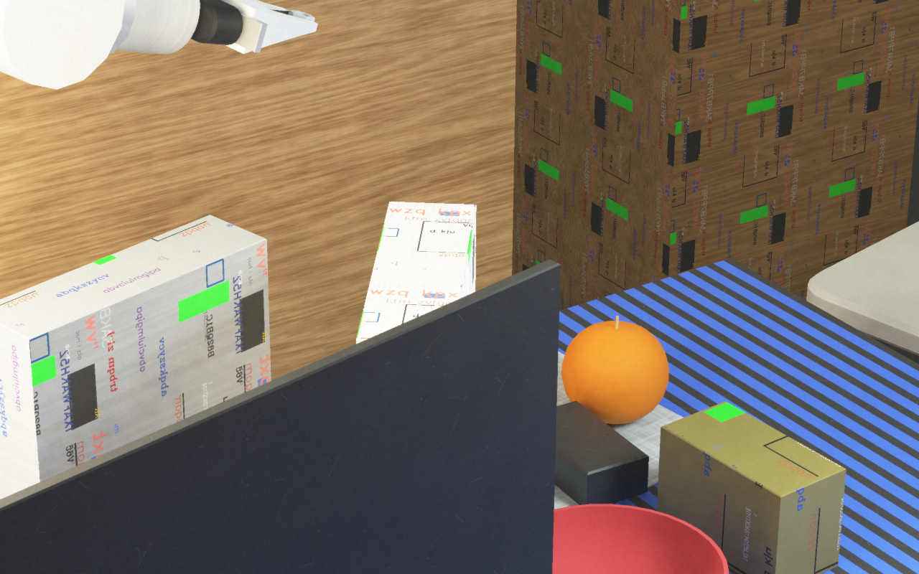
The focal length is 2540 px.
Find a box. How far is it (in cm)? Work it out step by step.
Position in the image: (752, 491)
Edge pixels: (660, 447), (838, 547)
Size in the image = √((838 - 660)² + (547 - 447)²) = 204 px
True size ≈ 14.2 cm
Distance = focal length × true size / size in the image = 2540 × 14.2 / 204 = 176.8 cm
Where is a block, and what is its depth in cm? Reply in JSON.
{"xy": [596, 459], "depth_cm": 183.7}
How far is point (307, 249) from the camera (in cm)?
239.3
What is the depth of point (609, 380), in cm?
190.6
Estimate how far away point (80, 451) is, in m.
1.49
